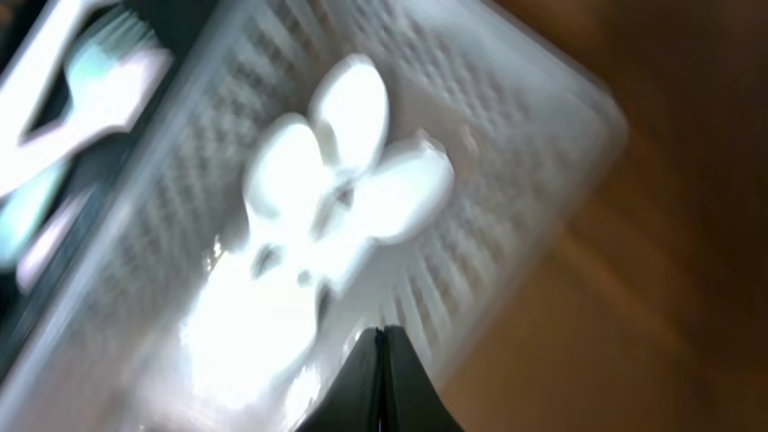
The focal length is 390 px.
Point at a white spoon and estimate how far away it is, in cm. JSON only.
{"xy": [348, 115], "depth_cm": 20.2}
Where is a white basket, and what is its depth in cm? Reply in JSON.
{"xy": [526, 125], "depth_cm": 21.3}
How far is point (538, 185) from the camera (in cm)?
21.8
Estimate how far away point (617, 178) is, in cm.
21.7
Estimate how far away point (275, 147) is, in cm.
20.3
